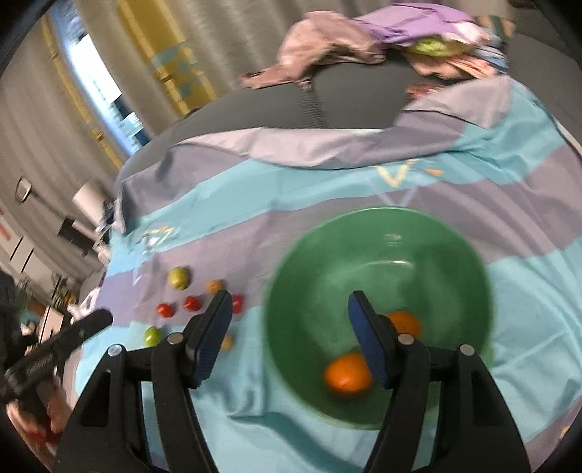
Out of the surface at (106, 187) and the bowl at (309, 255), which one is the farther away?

The surface at (106, 187).

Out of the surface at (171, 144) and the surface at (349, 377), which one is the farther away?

The surface at (171, 144).

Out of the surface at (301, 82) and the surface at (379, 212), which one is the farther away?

The surface at (301, 82).

